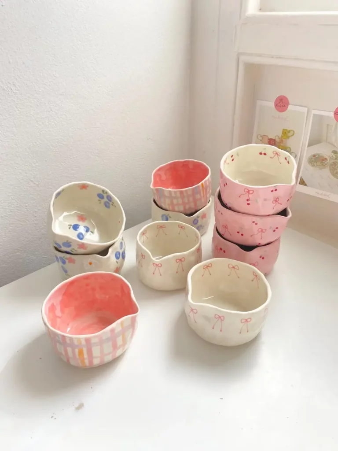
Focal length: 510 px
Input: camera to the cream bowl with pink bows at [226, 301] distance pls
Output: As far as I can tell, the cream bowl with pink bows at [226, 301] is 693 mm from the camera.
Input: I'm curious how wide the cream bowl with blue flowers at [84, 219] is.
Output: The breadth of the cream bowl with blue flowers at [84, 219] is about 107 mm.
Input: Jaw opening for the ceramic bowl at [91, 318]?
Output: The estimated width of the ceramic bowl at [91, 318] is 119 mm.
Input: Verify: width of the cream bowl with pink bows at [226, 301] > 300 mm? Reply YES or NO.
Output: NO
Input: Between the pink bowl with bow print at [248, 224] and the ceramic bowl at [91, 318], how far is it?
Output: The pink bowl with bow print at [248, 224] lies at a distance from the ceramic bowl at [91, 318] of about 244 mm.
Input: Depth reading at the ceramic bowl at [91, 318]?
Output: From the lens, the ceramic bowl at [91, 318] is about 672 mm away.
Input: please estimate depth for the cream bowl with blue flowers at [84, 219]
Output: In camera coordinates, the cream bowl with blue flowers at [84, 219] has a depth of 771 mm.
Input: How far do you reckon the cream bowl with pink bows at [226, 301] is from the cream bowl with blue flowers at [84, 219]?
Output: As the crow flies, the cream bowl with pink bows at [226, 301] to the cream bowl with blue flowers at [84, 219] is 247 mm.
